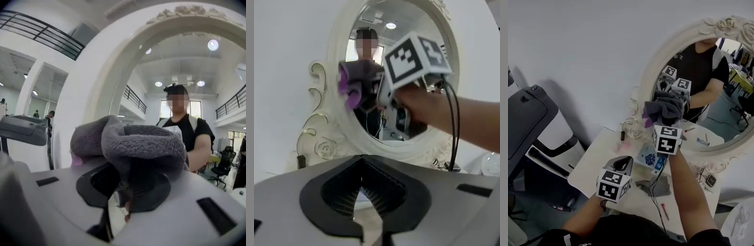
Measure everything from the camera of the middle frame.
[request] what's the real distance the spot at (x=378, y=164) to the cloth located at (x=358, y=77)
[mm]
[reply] Estimated: 199 mm.
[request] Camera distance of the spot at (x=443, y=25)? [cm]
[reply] Roughly 31.3 cm from the viewpoint.
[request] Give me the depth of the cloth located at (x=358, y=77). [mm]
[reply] Its depth is about 227 mm.
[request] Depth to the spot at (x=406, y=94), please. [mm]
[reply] 187 mm from the camera.
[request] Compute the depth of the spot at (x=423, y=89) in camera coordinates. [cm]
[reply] Around 19.6 cm.
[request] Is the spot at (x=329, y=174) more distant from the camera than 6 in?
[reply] no
